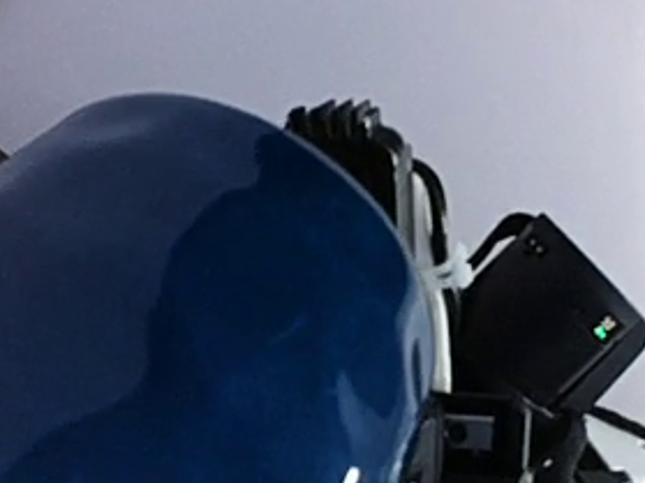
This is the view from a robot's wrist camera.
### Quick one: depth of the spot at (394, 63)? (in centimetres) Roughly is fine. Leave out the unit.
69

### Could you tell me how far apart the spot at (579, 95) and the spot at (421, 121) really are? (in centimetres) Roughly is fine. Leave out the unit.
14

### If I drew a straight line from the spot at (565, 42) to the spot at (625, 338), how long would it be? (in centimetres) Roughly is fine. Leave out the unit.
46

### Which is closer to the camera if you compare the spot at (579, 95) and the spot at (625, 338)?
spot at (625, 338)

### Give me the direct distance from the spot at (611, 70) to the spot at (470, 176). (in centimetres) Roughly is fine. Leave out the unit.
16

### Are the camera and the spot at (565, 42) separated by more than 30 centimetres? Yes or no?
Yes.

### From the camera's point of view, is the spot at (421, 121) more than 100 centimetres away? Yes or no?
No.

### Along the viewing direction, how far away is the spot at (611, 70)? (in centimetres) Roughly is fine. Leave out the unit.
67

